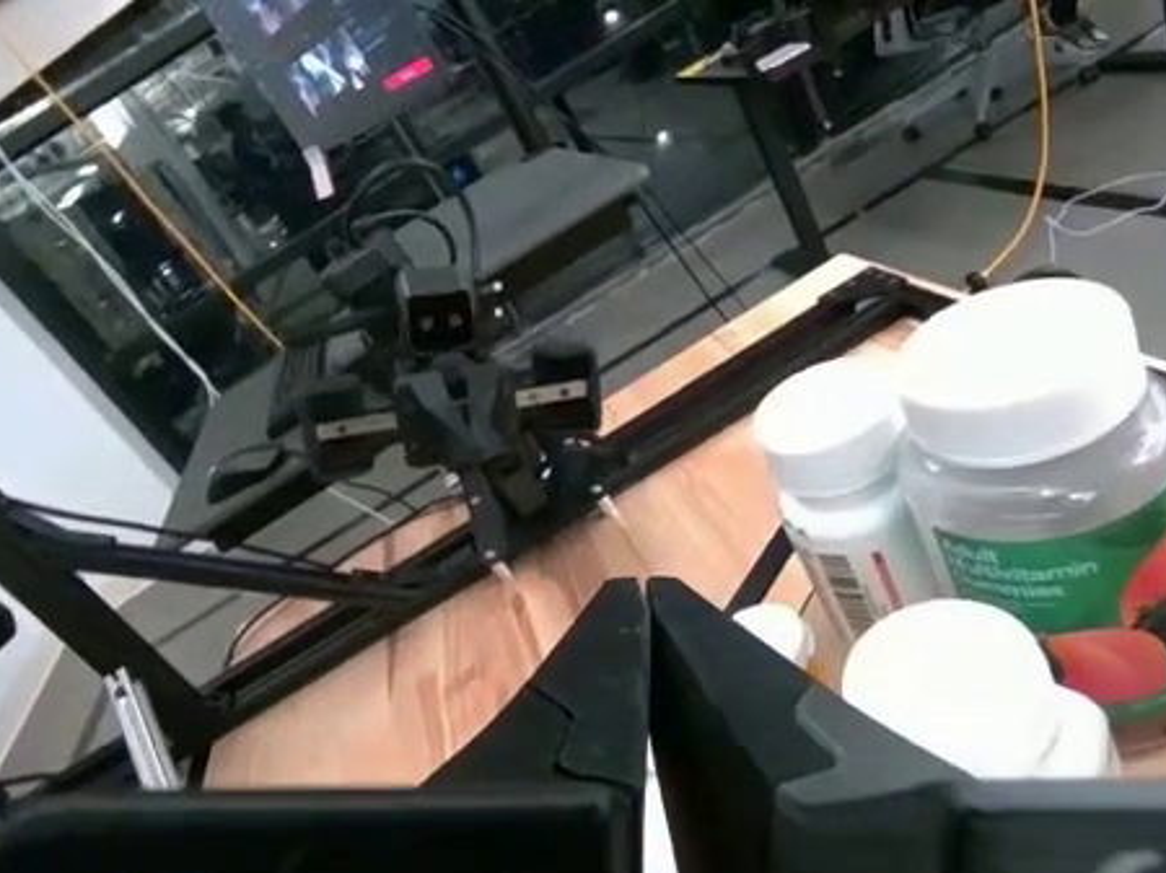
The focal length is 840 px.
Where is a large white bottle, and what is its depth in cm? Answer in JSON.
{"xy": [1037, 493], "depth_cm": 18.3}
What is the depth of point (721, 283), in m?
3.30
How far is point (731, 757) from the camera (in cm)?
6.7
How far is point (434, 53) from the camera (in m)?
0.96
